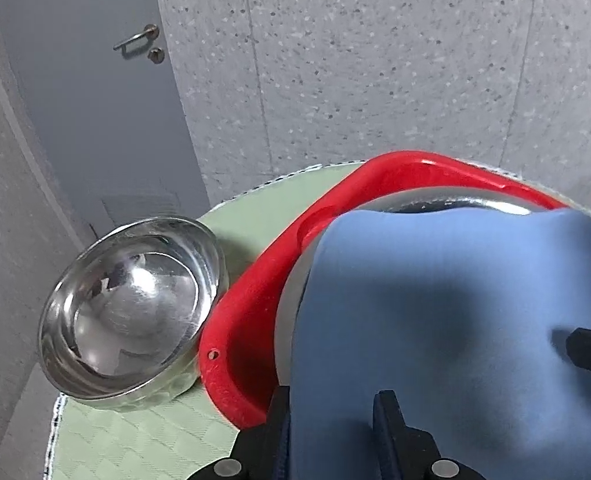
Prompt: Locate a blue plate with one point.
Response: (477,344)

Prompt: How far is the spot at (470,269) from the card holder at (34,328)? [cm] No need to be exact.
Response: Card holder not visible

